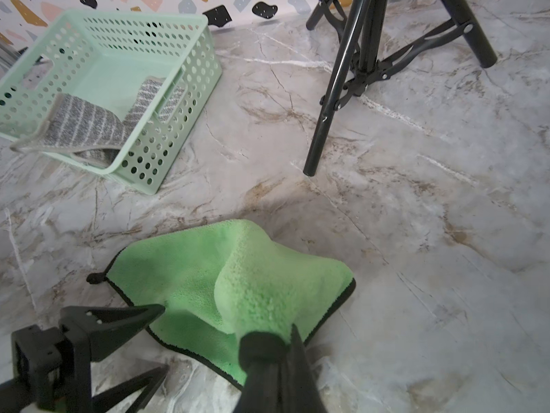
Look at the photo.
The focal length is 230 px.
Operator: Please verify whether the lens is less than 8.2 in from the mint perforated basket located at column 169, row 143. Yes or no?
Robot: no
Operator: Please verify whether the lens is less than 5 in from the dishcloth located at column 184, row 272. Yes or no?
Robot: no
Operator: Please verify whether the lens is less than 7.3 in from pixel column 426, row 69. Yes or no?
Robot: no
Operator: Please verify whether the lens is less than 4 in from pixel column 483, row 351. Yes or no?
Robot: no
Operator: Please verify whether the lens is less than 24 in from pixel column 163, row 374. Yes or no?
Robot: yes
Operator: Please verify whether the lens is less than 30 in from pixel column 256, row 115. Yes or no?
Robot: yes
